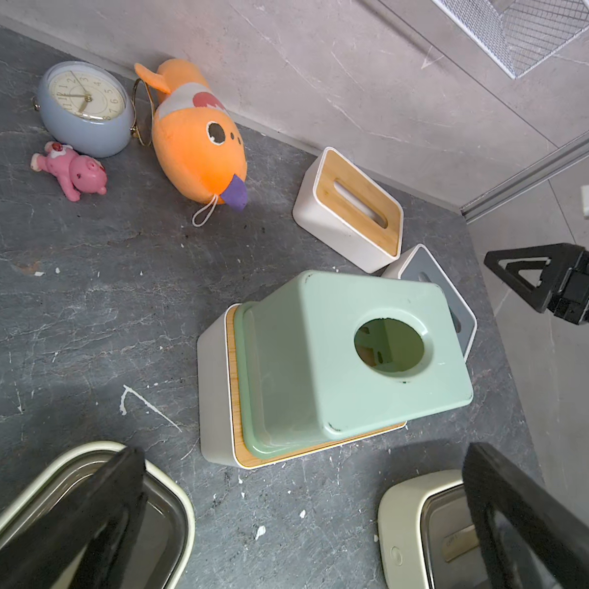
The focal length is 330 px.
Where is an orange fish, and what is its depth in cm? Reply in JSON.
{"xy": [195, 133], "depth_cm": 34.5}
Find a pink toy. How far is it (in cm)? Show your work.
Location: (77, 170)
Opposite edges: (60, 185), (85, 155)
Apparent size = sqrt((85 - 60)^2 + (185 - 155)^2) = 39 px
Physical size ≈ 3.8 cm
Depth = focal length * physical size / apparent size = 330 * 3.8 / 39 = 32.2 cm
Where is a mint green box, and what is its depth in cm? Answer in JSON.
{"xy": [352, 362], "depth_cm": 22.7}
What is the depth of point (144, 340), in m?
0.34
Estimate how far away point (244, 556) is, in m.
0.32
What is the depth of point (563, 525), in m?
0.06
